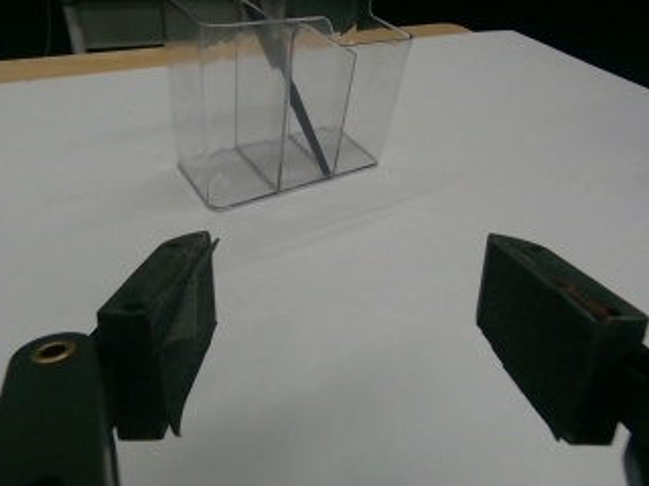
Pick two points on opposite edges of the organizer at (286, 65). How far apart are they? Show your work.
Real size ≈ 13.0 cm
Edge pixels: (173, 104), (392, 104)
Size in pixels = 392 − 173 = 219 px
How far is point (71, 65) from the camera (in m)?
0.419
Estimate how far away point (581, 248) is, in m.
0.267
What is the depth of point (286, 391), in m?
0.172
